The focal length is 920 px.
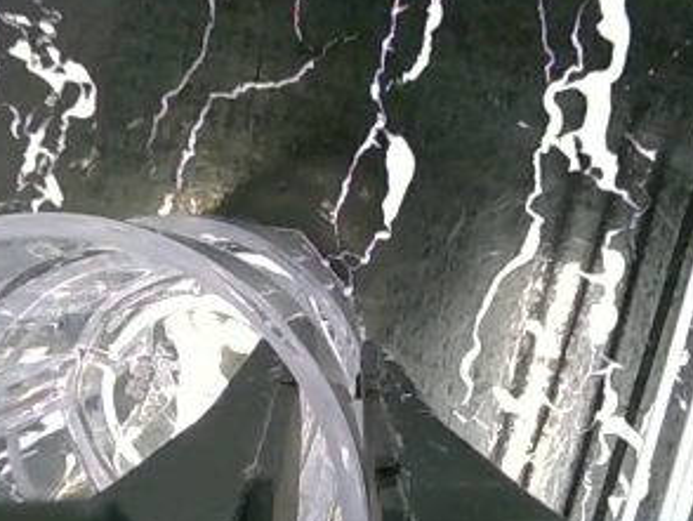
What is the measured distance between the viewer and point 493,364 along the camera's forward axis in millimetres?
279

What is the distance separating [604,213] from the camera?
0.887 ft

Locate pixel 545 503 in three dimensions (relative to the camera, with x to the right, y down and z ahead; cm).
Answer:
(1.8, 2.2, 8.3)

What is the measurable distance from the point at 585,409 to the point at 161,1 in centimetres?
17.7

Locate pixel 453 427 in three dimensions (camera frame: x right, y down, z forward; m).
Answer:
(0.012, 0.019, 0.104)

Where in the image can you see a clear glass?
[64,376]

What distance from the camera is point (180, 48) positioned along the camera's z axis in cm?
27.3

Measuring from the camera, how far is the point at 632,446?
279 mm

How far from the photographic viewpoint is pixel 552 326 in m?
0.276

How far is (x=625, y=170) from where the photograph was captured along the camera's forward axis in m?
0.268

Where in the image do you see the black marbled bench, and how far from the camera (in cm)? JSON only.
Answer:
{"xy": [536, 48], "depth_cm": 26.5}

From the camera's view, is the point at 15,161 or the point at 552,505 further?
the point at 15,161

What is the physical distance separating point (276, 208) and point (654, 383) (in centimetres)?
12.5

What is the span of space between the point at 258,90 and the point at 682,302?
14.1 cm

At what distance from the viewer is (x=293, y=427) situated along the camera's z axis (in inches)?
4.85

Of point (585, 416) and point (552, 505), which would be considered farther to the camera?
point (585, 416)

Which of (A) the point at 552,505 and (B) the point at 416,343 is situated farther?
(B) the point at 416,343

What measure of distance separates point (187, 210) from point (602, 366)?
0.439 feet

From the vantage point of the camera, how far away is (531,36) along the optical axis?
265 mm
